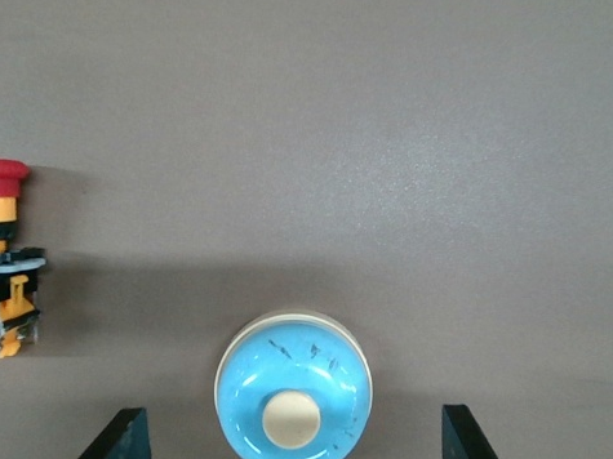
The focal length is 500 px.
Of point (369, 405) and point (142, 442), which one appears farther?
point (369, 405)

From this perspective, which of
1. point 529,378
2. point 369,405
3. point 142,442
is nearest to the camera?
point 142,442

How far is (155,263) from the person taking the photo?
0.212m

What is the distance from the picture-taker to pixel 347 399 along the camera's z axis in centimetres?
18.0

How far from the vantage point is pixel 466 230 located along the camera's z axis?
0.697 feet

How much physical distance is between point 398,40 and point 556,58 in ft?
0.231

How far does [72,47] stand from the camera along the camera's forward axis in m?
0.213

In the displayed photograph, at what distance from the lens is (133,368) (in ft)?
0.695

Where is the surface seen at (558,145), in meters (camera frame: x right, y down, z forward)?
(0.110, -0.037, 0.213)

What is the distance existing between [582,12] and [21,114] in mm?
245

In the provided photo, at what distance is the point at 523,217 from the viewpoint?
0.697ft

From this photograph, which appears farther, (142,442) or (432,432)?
(432,432)

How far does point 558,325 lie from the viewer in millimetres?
212

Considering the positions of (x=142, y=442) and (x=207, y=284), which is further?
(x=207, y=284)

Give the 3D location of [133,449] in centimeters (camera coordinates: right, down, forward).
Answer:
(-4.8, 6.1, 13.9)

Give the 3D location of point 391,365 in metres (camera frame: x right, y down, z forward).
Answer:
(0.037, 0.059, 0.213)

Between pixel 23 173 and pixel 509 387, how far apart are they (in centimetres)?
21.8

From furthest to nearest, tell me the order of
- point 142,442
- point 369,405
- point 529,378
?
point 529,378 → point 369,405 → point 142,442

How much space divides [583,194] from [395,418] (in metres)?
0.128

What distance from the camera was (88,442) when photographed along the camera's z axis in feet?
0.694

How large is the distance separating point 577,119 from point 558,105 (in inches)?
0.42

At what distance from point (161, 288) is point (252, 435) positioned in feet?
0.239

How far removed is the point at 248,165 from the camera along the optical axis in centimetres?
21.3
